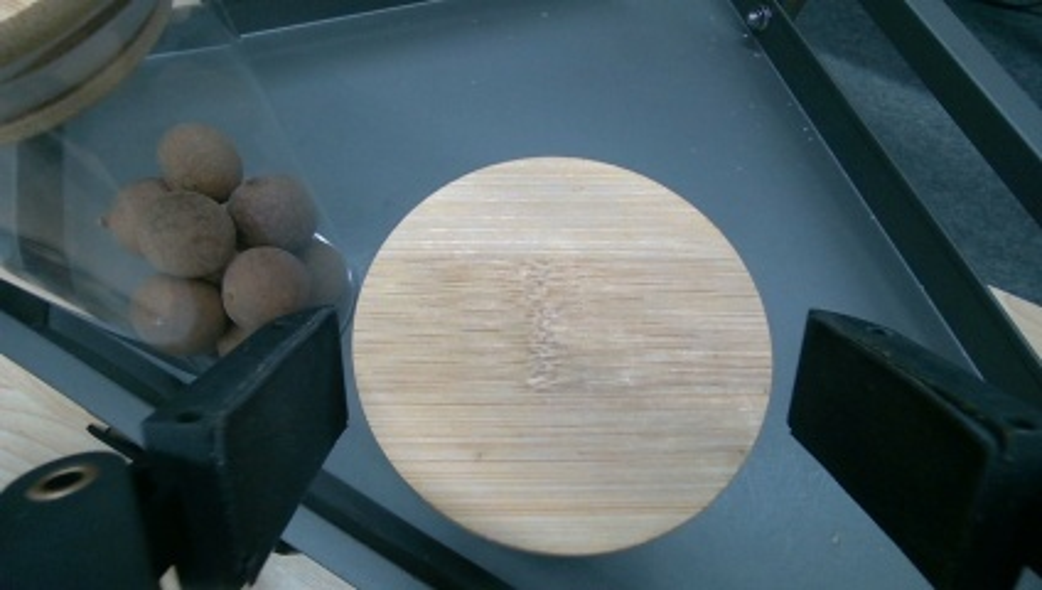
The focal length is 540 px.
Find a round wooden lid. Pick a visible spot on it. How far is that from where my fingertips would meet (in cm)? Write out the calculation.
Where the fingertips would meet: pixel (562, 325), depth ≈ 11.2 cm
Round wooden lid: pixel (561, 338), depth ≈ 8.5 cm
Ahead = object depth − fingertip depth = 8.5 − 11.2 = -2.7 cm
Right of the fingertips ≈ -0.2 cm
Down from the fingertips ≈ 0.0 cm
Total distance = √(ahead² + right² + down²) = √((-2.7)² + (-0.2)² + 0.0²) = 2.7 cm
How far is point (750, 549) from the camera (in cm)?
15.2
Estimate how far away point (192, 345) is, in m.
0.141
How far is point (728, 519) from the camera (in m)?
0.155
